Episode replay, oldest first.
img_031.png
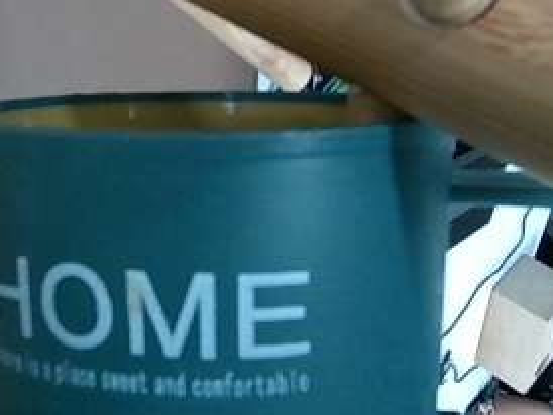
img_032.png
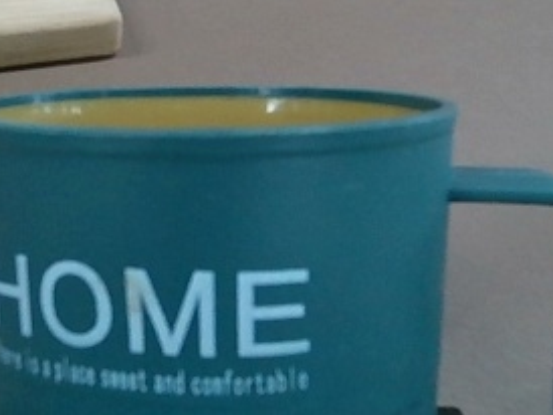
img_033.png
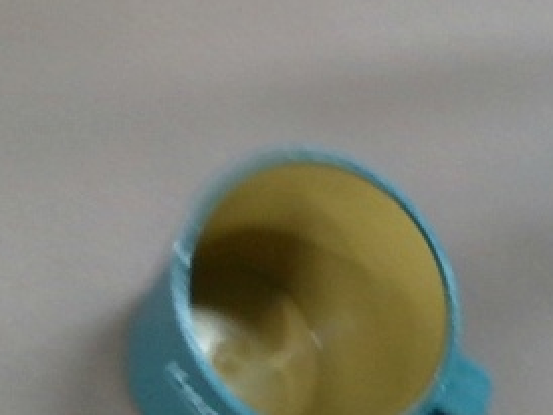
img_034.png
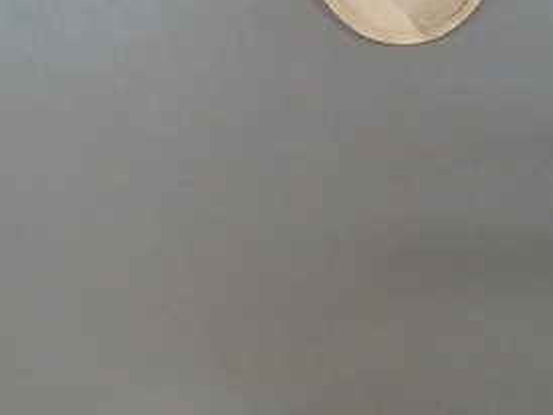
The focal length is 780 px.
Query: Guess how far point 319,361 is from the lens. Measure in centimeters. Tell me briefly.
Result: Approximately 67.6 centimeters.
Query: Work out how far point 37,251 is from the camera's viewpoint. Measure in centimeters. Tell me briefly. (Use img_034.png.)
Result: Looks like 66.1 centimeters.
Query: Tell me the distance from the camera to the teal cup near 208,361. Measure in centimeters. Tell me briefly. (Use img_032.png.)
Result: Close to 9.7 centimeters.
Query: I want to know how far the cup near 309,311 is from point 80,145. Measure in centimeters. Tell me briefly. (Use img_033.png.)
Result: approx 11.1 centimeters
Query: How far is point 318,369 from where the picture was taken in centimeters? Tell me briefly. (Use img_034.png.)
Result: Estimated at 67.7 centimeters.
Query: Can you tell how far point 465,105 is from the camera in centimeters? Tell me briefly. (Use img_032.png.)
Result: It's about 29.0 centimeters away.
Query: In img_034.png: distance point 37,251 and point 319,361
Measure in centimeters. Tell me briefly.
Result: I get 25.8 centimeters.
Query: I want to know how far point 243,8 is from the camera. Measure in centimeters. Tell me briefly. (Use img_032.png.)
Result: Estimated at 29.8 centimeters.
